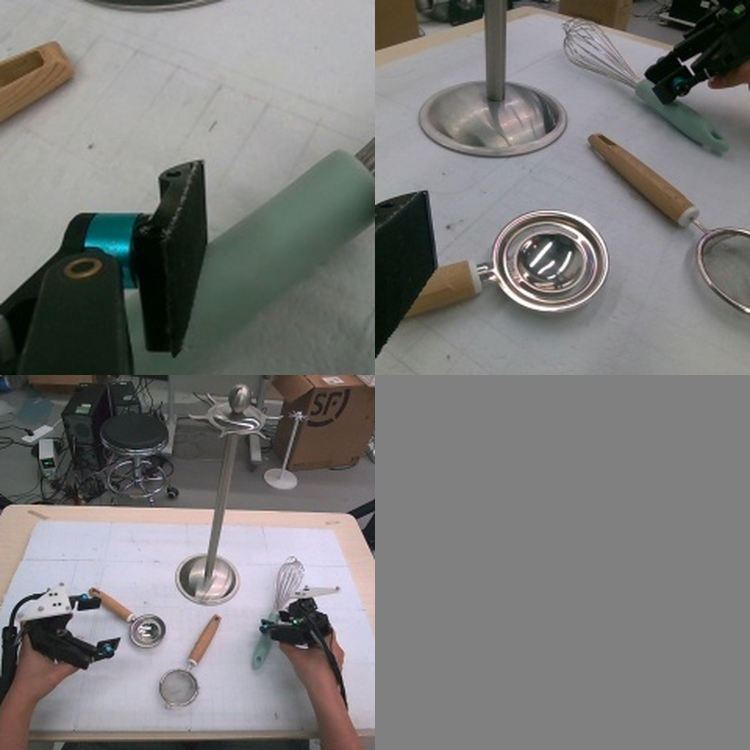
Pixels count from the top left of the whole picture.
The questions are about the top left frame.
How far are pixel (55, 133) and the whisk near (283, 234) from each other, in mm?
They're about 98 millimeters apart.
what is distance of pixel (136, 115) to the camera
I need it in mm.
Pixel (136, 115) sits about 151 millimeters away.
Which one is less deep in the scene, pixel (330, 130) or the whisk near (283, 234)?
The whisk near (283, 234) is closest.
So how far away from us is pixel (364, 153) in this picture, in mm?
Approximately 115 millimeters.
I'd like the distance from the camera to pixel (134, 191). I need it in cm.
Pixel (134, 191) sits about 13.9 centimeters away.
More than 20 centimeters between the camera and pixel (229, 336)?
No
